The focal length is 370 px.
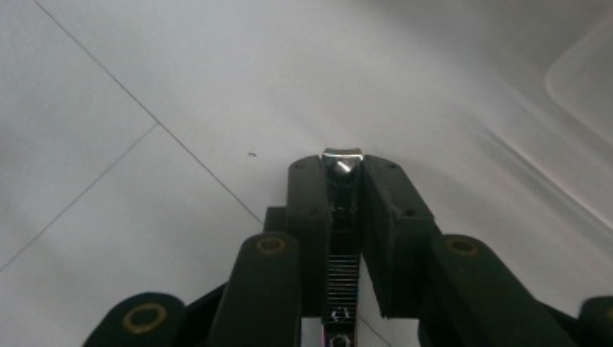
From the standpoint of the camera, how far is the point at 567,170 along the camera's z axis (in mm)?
113

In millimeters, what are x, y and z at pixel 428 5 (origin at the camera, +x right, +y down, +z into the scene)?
(42, -58, 128)

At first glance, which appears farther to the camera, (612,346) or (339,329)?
(339,329)

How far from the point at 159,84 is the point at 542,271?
0.434 ft

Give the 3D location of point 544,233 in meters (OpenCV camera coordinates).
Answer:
(0.071, 0.018, 0.109)

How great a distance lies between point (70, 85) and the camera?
0.404ft

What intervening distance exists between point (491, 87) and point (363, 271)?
76 millimetres

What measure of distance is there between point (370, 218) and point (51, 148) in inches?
4.10

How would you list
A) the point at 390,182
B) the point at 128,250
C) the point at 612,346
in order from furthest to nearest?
the point at 128,250, the point at 390,182, the point at 612,346

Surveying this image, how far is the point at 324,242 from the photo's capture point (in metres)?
0.074

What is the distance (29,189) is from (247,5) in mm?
93

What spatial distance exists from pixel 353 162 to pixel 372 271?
0.082 feet

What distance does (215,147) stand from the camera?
0.118 metres

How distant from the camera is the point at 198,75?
0.123m

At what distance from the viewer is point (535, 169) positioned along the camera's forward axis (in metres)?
0.114

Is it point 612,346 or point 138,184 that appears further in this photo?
point 138,184

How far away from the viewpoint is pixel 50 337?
106mm

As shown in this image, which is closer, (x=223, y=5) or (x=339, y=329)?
(x=339, y=329)

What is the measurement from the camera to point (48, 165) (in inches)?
4.61

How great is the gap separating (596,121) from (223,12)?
0.420 ft

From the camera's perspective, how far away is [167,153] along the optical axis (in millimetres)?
117

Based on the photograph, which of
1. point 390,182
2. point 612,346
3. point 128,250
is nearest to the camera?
point 612,346

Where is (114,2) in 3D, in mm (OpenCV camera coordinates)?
(-68, -61, 130)
